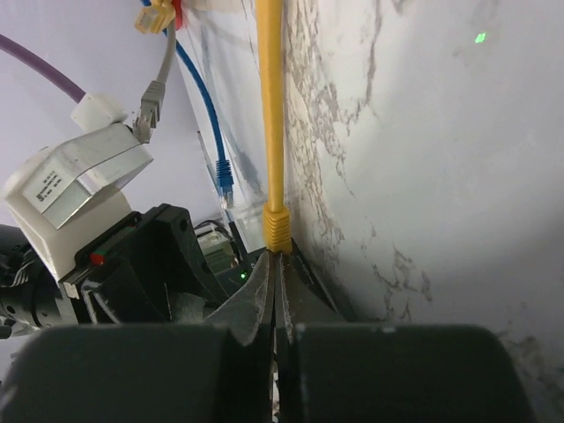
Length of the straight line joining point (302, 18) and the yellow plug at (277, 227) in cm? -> roughly 7.4 cm
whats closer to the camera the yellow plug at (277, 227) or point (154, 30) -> the yellow plug at (277, 227)
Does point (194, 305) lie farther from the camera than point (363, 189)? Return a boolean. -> true
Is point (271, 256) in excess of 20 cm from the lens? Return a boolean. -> false
